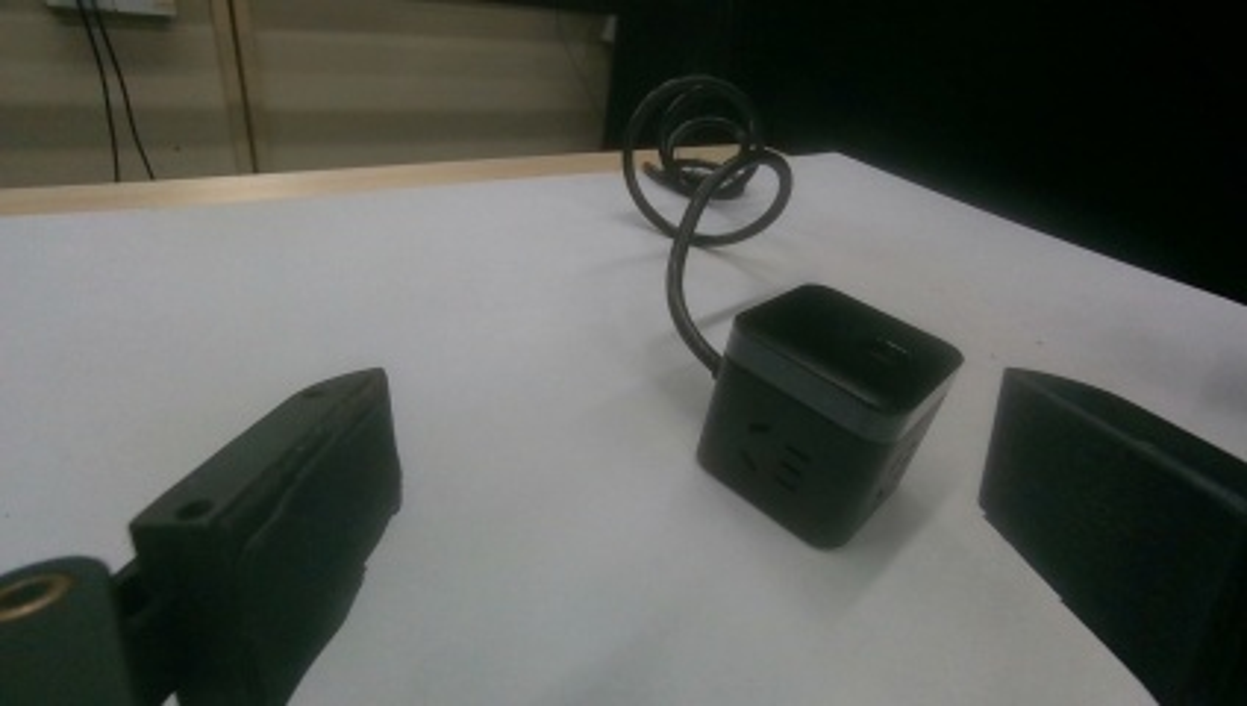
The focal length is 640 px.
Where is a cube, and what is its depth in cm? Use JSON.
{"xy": [824, 407], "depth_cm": 18.2}
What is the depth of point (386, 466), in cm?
8.2
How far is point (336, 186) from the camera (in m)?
0.430
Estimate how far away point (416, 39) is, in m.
1.420
